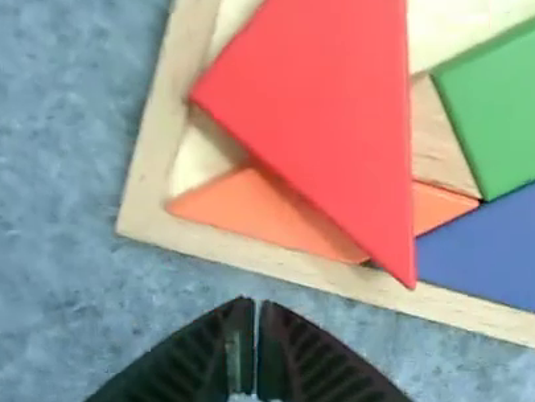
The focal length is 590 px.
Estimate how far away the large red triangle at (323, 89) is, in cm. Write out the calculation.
Real size ≈ 5.2 cm
Endpoints: (190, 94), (409, 86)
Size in pixels = √((409 - 190)² + (94 - 86)²) = 219 px
Distance from the camera = focal length · real size / size in pixels = 590 · 5.2 / 219 = 14.0 cm
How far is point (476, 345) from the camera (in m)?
0.172
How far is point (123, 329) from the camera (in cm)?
16.9
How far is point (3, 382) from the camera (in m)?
0.172
